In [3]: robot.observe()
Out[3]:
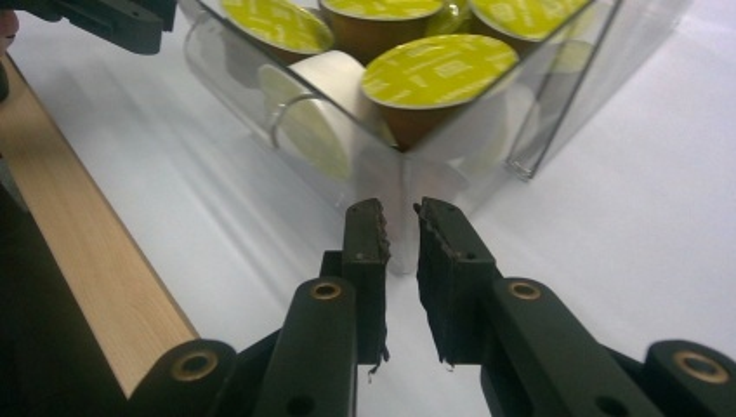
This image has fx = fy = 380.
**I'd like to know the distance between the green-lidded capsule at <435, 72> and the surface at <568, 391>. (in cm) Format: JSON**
{"result_cm": 10.6}

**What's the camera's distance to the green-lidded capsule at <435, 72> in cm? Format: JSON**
{"result_cm": 12.7}

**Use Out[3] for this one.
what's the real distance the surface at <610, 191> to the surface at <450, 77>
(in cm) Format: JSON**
{"result_cm": 14.0}

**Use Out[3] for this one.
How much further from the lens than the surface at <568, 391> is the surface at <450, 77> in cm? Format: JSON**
{"result_cm": 7.2}

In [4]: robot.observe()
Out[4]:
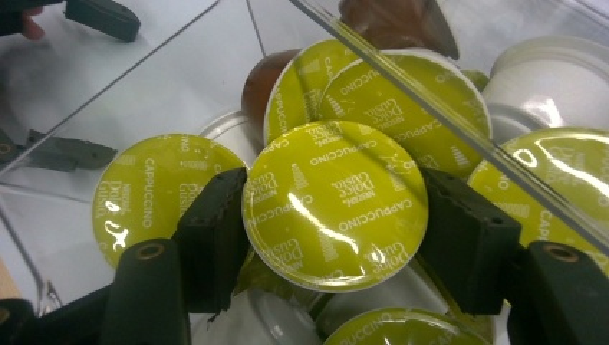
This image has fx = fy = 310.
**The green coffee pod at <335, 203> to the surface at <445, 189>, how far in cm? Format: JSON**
{"result_cm": 2.8}

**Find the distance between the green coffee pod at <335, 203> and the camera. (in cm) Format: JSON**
{"result_cm": 7.6}

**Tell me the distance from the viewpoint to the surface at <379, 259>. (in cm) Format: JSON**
{"result_cm": 7.0}

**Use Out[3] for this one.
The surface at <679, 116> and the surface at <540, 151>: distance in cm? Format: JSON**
{"result_cm": 10.0}

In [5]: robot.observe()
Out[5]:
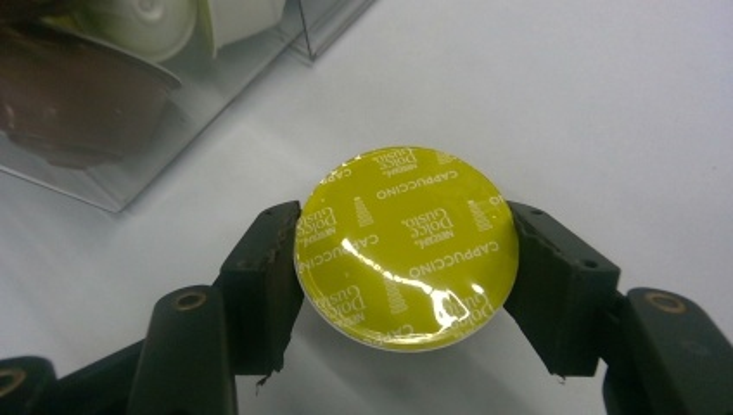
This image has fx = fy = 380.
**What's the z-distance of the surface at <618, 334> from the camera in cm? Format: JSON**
{"result_cm": 6.5}

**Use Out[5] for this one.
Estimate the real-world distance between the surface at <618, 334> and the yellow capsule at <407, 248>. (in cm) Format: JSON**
{"result_cm": 4.1}

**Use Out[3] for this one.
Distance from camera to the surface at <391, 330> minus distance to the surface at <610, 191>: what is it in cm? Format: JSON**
{"result_cm": -3.1}

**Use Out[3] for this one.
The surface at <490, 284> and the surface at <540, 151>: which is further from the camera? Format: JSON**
{"result": "surface at <540, 151>"}

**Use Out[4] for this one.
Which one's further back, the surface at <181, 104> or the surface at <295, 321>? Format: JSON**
{"result": "surface at <181, 104>"}

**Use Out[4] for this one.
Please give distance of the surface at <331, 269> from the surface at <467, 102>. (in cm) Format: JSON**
{"result_cm": 5.6}

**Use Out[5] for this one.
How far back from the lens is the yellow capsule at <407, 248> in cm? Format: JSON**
{"result_cm": 8.3}

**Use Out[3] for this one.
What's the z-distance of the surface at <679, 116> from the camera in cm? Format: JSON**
{"result_cm": 22.8}

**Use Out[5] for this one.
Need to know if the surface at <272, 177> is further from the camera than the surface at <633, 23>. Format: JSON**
{"result": false}

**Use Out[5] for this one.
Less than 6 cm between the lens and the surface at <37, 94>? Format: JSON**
{"result": false}

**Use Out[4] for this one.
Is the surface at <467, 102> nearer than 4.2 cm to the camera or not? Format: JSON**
{"result": false}

